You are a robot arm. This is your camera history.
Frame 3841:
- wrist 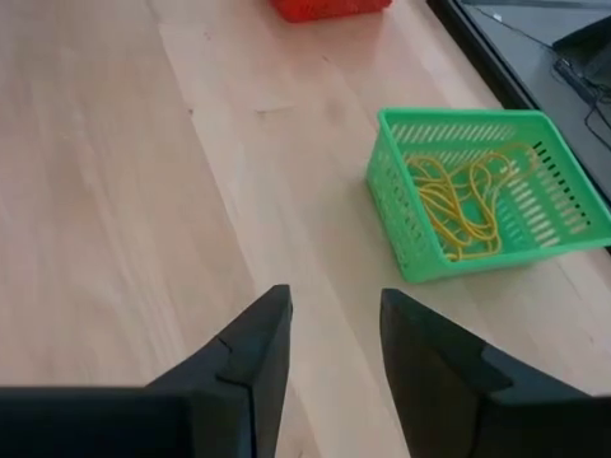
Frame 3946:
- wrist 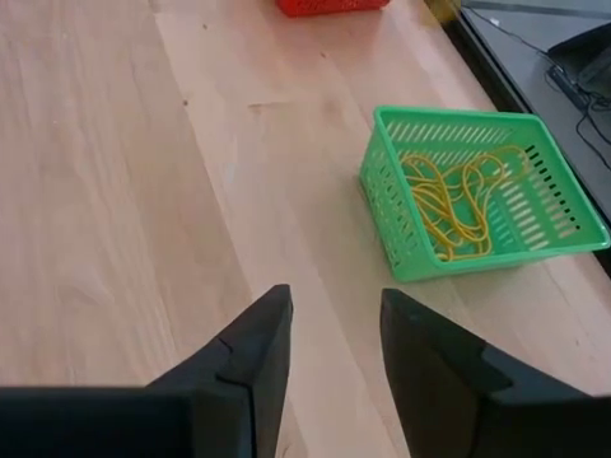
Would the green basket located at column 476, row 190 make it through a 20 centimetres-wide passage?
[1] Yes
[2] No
[1]
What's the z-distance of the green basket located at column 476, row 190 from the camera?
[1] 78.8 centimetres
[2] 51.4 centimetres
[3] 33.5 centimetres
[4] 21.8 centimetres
[3]
